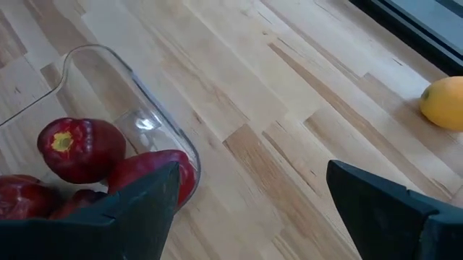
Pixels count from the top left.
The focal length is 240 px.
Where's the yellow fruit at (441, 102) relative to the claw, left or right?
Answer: Hmm, right.
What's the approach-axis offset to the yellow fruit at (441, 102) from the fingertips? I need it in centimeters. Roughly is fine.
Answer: 15 cm forward.
